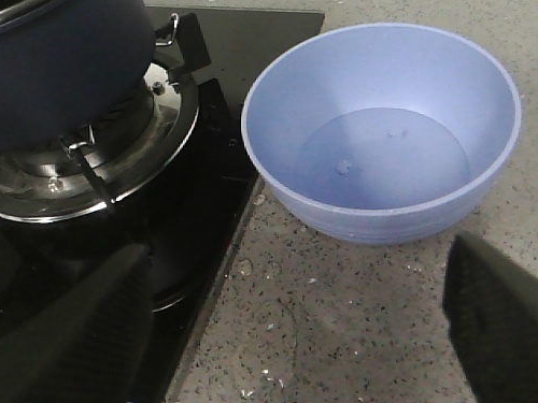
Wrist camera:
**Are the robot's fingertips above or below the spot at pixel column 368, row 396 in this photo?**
above

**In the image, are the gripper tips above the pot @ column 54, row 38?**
no

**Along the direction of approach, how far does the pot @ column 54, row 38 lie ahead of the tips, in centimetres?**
18.1 cm

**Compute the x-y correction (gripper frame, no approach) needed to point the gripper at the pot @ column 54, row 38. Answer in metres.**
left 0.127 m, up 0.020 m

